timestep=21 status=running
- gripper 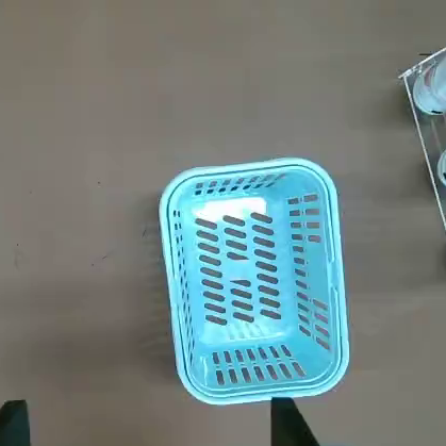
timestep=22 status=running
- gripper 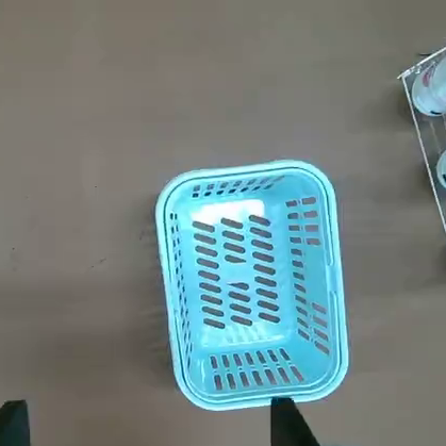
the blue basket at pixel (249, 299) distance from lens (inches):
24.1
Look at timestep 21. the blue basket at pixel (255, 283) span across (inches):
7.8
